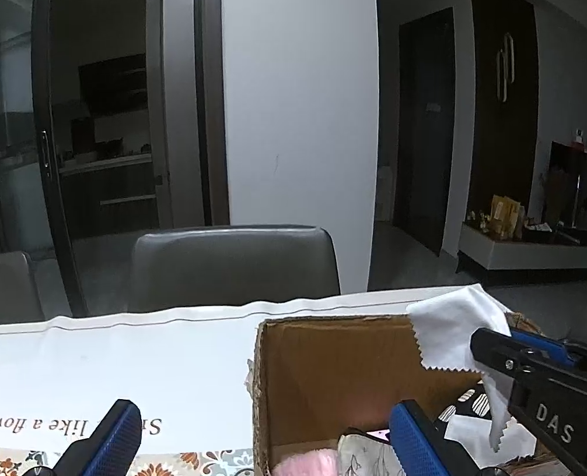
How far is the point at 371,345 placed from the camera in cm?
26.3

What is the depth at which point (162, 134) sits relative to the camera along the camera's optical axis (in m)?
1.43

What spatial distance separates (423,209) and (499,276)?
1.05 meters

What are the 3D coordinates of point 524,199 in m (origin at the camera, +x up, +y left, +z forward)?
(0.395, -1.834, 2.441)

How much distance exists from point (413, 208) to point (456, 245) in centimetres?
81.6

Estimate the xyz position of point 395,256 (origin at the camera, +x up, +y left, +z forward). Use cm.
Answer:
(-13.0, -82.0, 280.2)

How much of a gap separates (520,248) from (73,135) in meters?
3.92

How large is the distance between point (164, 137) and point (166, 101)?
157 mm

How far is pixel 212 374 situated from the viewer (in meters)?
0.41

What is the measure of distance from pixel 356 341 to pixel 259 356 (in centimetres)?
8.5

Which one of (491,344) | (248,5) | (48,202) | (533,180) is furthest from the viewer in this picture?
(533,180)

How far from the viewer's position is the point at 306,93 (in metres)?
1.26

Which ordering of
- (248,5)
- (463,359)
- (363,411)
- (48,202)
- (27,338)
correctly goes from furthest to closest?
(48,202)
(248,5)
(27,338)
(363,411)
(463,359)

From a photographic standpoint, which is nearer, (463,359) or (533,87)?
(463,359)

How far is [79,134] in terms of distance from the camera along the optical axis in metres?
2.99

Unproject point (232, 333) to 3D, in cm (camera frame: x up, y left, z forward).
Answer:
(-13.7, 8.8, 49.8)

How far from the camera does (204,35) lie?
112.6cm

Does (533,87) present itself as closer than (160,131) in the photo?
No

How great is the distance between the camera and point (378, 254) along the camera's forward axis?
282.7 centimetres

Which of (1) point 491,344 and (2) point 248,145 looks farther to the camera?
(2) point 248,145

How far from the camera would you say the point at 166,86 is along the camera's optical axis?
1339mm

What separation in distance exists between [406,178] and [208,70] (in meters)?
2.61

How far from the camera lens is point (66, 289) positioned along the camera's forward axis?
4.546 feet
